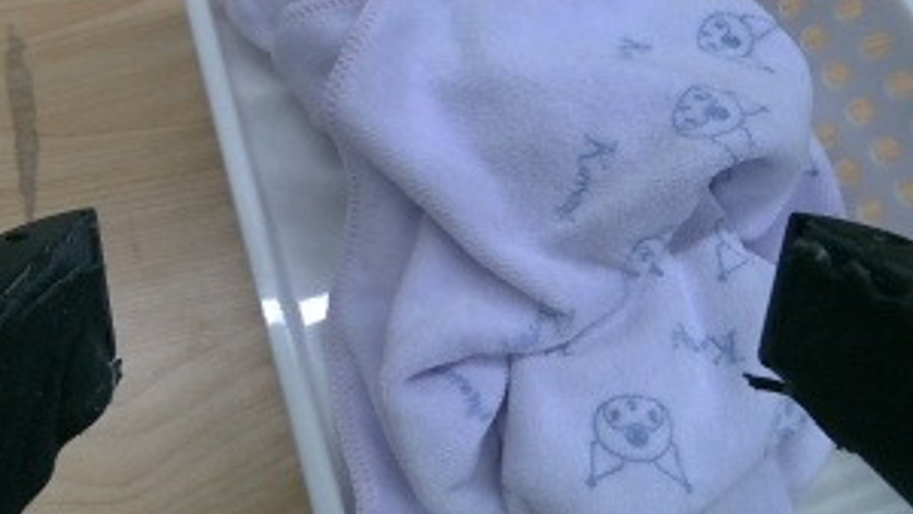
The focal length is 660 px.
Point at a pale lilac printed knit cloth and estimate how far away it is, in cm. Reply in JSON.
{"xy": [555, 89], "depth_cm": 19.0}
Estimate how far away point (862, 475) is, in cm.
22.2
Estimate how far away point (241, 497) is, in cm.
20.8
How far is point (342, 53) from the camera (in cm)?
20.4
